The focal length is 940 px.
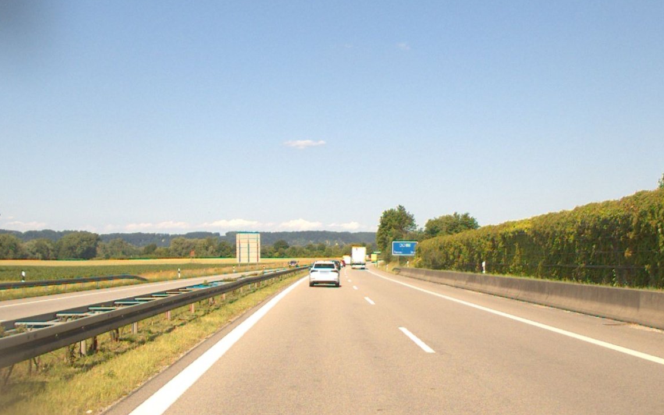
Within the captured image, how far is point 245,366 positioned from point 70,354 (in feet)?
8.15

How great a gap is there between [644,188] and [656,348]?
1388 cm

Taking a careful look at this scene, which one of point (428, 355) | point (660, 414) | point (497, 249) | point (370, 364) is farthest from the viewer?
point (497, 249)

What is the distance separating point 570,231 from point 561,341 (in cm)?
2005

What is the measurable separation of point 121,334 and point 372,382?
6.14 metres

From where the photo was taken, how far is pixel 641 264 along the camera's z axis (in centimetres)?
2962

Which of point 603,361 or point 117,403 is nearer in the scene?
point 117,403

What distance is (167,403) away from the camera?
33.6 feet

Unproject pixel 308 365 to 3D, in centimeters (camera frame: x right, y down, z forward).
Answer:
(-36, 227, 1408)

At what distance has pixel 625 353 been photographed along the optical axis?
631 inches

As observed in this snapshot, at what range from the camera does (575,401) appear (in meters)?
10.5

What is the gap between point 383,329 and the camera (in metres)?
20.7

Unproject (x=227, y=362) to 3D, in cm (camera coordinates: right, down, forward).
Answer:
(-159, 226, 1427)

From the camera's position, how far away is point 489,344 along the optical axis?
57.7ft

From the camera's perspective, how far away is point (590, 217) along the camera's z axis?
3476 centimetres

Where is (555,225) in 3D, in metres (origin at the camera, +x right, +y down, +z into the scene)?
(9.49, 0.73, 39.86)

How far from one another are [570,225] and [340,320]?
1649 cm

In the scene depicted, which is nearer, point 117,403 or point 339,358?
point 117,403

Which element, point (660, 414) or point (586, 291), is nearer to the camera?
point (660, 414)

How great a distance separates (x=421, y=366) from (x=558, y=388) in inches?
105

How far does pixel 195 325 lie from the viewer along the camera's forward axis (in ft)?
69.6

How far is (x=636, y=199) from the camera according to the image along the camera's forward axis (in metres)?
30.0

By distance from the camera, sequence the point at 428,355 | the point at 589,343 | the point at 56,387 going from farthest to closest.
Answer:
1. the point at 589,343
2. the point at 428,355
3. the point at 56,387
